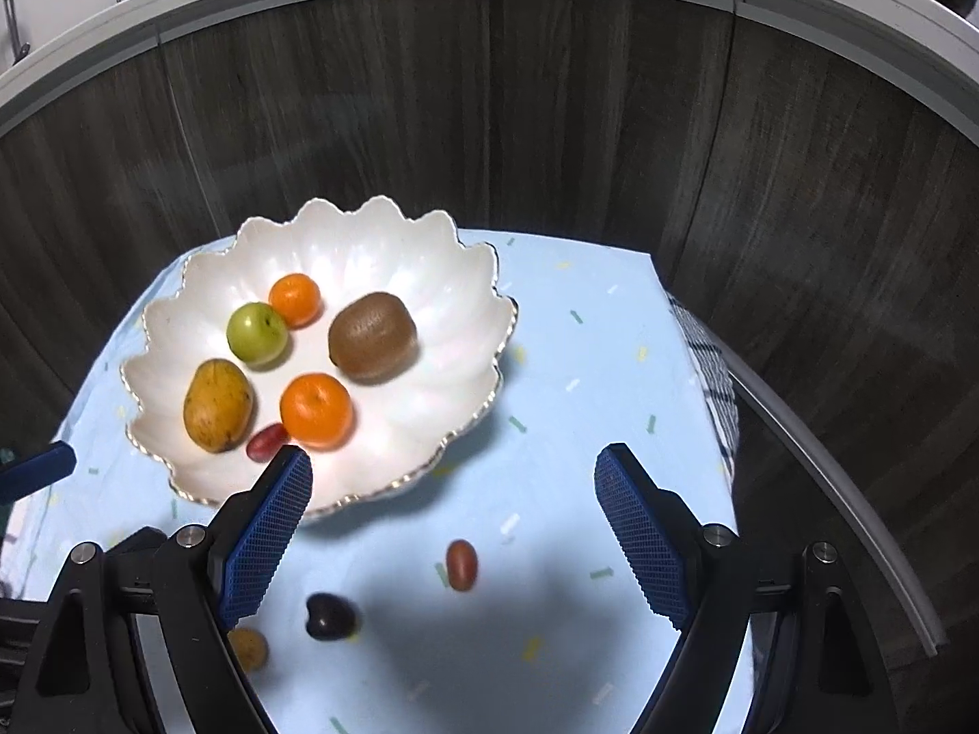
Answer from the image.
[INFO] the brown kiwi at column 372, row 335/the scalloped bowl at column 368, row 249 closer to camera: The brown kiwi
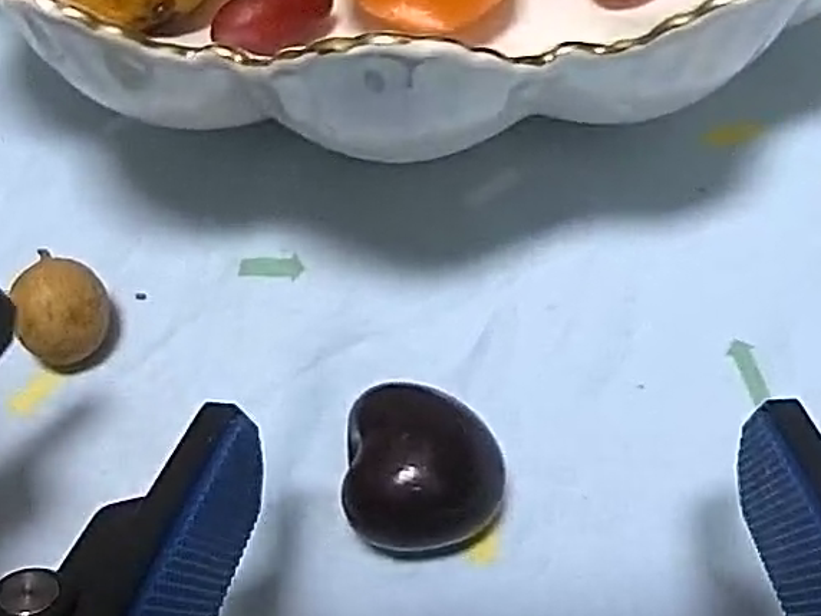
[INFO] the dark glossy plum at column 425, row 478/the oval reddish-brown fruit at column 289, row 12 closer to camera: The dark glossy plum
